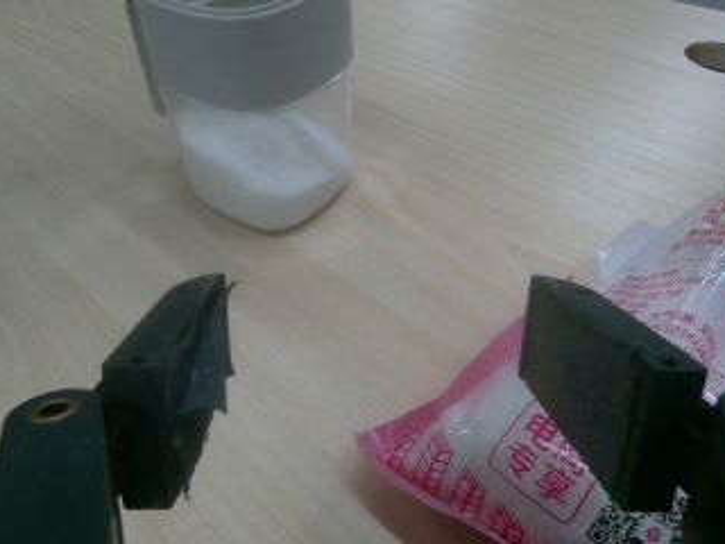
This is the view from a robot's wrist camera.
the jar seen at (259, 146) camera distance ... 20.3 centimetres
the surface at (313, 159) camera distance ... 22.4 centimetres
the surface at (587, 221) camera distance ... 24.7 centimetres
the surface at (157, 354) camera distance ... 6.7 centimetres
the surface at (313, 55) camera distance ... 18.5 centimetres
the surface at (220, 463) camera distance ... 16.5 centimetres
